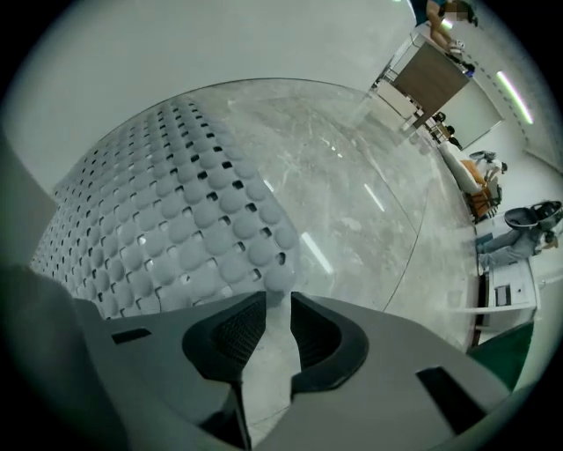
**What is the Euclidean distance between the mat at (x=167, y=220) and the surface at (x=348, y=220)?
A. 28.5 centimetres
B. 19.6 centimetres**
B.

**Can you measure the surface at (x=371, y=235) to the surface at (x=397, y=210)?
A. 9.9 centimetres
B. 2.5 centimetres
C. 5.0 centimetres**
A.

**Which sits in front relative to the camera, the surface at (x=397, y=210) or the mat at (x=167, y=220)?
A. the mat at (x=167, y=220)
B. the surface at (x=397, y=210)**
A.

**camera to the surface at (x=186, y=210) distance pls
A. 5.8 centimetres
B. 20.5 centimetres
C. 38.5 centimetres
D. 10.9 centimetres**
D.

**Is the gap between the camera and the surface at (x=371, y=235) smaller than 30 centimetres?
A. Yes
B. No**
A.

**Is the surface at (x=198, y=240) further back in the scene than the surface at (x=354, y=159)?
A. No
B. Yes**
A.

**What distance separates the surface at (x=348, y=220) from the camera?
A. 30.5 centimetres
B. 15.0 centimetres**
B.

